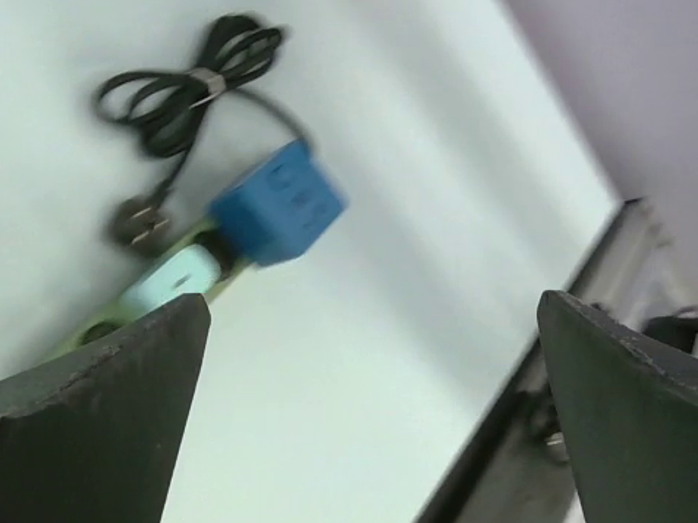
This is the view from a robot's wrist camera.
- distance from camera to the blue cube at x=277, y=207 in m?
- The camera's distance to the blue cube at x=277, y=207 comes out to 0.366 metres.
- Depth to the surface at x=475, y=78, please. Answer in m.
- Measured from the camera, the surface at x=475, y=78 is 0.645 metres away.
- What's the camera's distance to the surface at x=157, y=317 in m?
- The surface at x=157, y=317 is at a depth of 0.126 metres.
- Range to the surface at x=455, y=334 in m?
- The surface at x=455, y=334 sits 0.553 metres from the camera.
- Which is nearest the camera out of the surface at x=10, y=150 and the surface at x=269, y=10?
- Of the surface at x=10, y=150 and the surface at x=269, y=10, the camera is closer to the surface at x=10, y=150.
